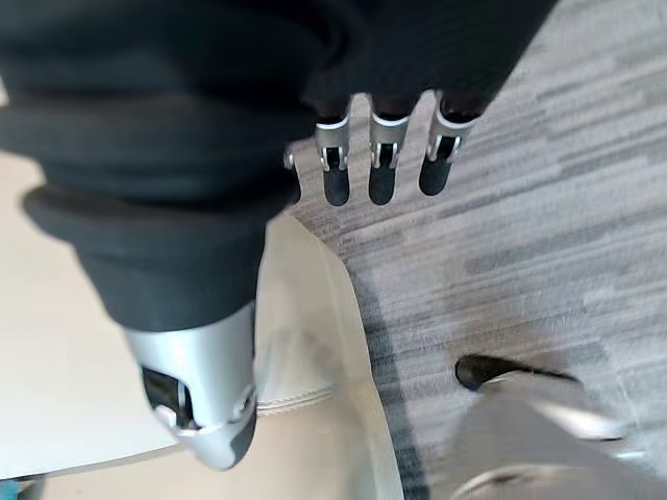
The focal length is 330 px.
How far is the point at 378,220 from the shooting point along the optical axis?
657mm

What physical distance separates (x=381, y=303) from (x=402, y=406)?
0.185 metres

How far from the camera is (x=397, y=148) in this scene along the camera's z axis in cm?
15.8

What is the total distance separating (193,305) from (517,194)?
2.196ft

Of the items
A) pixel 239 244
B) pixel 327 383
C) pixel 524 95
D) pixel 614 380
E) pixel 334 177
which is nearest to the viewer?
pixel 239 244

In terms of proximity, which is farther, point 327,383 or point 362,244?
point 362,244

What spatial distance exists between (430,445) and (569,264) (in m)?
0.385

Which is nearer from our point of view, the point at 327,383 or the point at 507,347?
the point at 327,383

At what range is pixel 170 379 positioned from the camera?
0.224 ft

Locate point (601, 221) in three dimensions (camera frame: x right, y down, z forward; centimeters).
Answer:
(47.5, -7.4, 54.6)

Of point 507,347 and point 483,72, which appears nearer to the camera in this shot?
point 483,72

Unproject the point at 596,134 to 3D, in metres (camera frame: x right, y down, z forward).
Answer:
(0.492, -0.231, 0.574)

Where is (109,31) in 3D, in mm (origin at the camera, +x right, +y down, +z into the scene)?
(-23, -26, 37)

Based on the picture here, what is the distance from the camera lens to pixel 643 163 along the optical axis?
0.545 m

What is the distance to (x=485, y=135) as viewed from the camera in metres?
0.630

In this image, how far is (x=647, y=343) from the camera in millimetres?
497

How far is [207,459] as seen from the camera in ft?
0.294

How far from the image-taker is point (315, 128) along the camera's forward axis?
0.068 m

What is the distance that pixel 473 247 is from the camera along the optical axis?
0.596m

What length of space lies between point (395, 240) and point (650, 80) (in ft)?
1.731

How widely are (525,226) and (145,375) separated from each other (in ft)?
2.153

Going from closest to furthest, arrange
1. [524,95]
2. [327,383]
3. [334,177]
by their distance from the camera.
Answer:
[334,177], [327,383], [524,95]

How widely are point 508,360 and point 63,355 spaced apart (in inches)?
23.35
